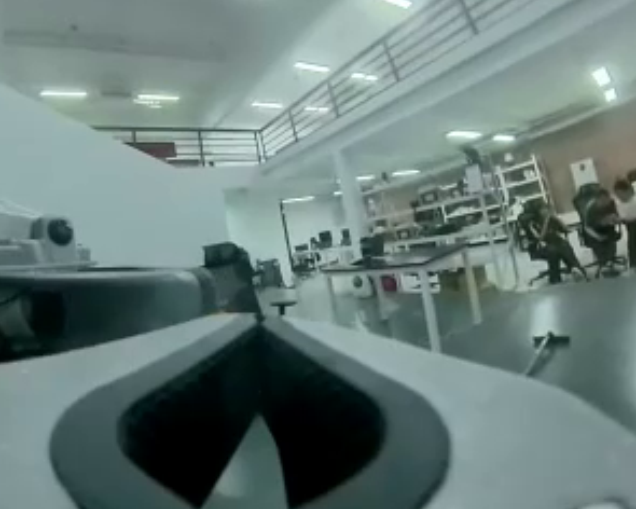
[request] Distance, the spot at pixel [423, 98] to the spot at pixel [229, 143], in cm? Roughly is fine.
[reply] ~398 cm
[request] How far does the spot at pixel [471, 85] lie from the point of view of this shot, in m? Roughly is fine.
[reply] ~3.05 m
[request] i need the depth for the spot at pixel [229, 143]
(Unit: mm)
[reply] ~6006 mm
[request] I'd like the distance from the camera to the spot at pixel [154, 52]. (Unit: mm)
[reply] ~4712 mm
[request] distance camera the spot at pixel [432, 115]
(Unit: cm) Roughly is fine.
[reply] ~386 cm
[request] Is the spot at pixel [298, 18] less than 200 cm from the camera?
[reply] no
